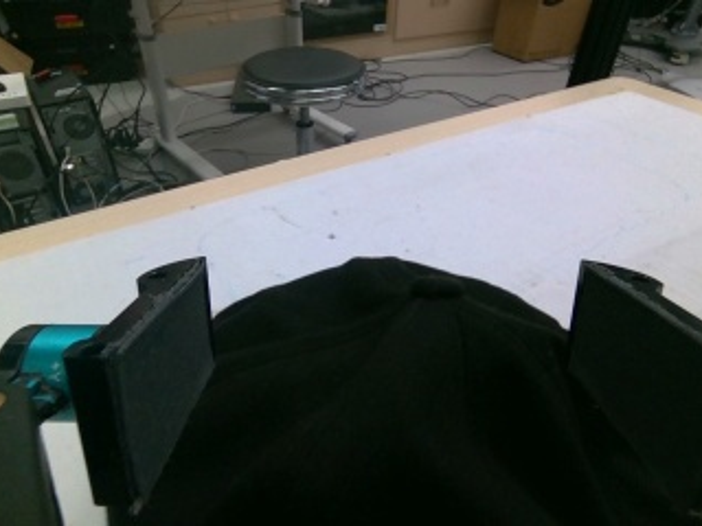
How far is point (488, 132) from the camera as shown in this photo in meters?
0.522

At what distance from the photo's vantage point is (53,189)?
129.8 cm

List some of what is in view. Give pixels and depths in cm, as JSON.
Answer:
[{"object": "crown", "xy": [395, 373], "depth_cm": 12.7}]

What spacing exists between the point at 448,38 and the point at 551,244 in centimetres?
301.3

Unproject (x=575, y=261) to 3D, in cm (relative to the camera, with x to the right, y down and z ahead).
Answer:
(16.5, -0.1, 35.0)

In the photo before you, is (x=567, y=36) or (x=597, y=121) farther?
(x=567, y=36)

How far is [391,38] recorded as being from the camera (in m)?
2.821

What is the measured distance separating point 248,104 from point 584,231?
2007 millimetres

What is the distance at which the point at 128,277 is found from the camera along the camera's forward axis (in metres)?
0.325

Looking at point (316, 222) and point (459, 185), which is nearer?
point (316, 222)

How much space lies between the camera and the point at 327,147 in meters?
1.892

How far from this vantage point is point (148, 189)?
1557 millimetres

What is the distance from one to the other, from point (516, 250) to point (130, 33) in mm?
2487

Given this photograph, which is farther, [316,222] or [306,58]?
[306,58]

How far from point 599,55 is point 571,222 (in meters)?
1.208

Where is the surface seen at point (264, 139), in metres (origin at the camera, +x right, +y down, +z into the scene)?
(-0.349, -0.500, 1.916)

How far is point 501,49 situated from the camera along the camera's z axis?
3.012m

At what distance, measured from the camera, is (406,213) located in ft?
1.293
